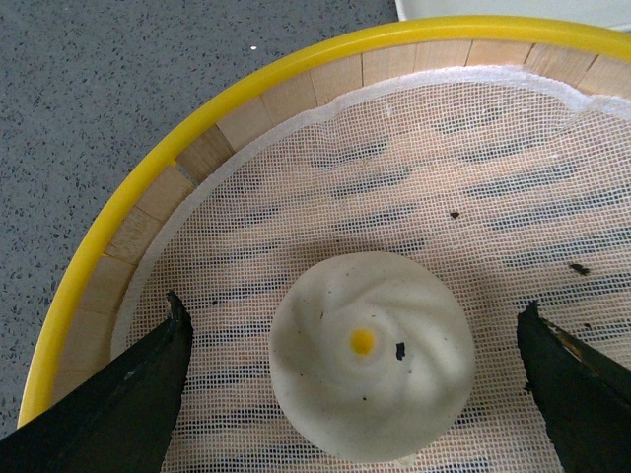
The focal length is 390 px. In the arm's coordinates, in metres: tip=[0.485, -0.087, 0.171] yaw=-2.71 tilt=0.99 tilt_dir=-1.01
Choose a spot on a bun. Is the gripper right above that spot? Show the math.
Bun: at (369, 371)
Going straight down, the gripper lands at: (349, 324)
Gap right in the picture ≈ 0.004 m
Gap up in the picture ≈ -0.012 m
Picture right, in the arm's axes = (cos(yaw), sin(yaw)) = (cos(-2.71), sin(-2.71)) = (-0.908, -0.418)
Picture up, in the arm's axes = (-sin(yaw), cos(yaw)) = (0.418, -0.908)
Move = gap right × picture right + gap up × picture up = 0.004 × (-0.908, -0.418) + (-0.012) × (0.418, -0.908) = (-0.009, 0.009) m
Target = tip + move = (0.485, -0.087) + (-0.009, 0.009) = (0.476, -0.078) m
Distance to move = √((-0.009)² + 0.009²) = 0.013 m
Lined up (within 0.02 m)? 0.013 < 0.02, so yes
